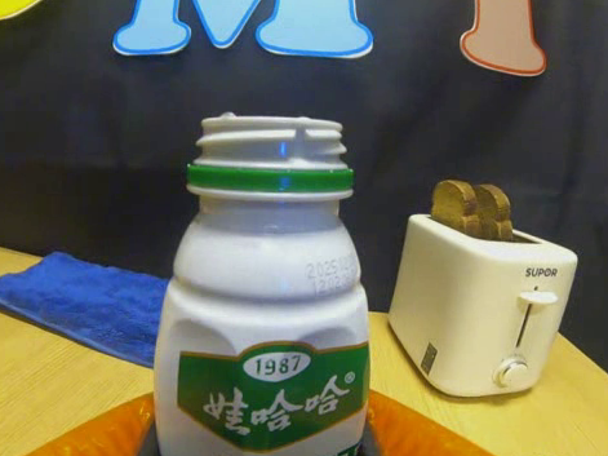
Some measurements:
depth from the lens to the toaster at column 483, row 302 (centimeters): 31.1
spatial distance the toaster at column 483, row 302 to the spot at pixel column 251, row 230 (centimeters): 28.6
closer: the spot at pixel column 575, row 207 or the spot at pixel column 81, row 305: spot at pixel column 81, row 305
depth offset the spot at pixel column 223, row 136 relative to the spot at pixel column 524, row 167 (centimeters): -43.7
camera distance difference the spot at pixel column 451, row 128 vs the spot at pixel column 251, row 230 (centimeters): 42.5
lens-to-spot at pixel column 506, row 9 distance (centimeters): 47.1
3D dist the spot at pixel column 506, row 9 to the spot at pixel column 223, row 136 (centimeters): 60.2
